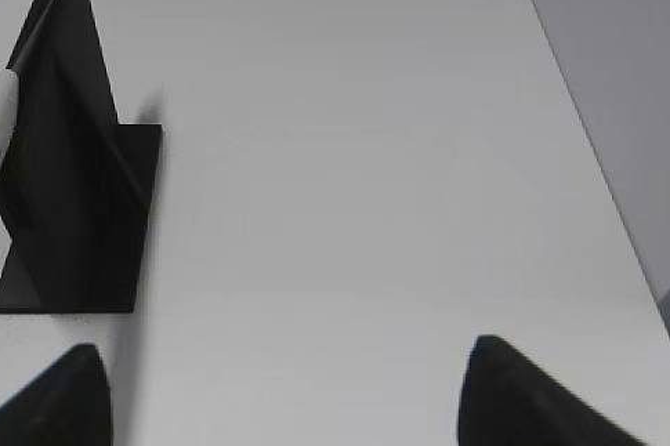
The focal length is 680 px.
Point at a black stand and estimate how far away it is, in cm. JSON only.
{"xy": [71, 194], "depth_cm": 35.5}
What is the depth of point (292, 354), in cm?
36.7
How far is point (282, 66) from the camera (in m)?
0.52
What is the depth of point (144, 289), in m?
0.39
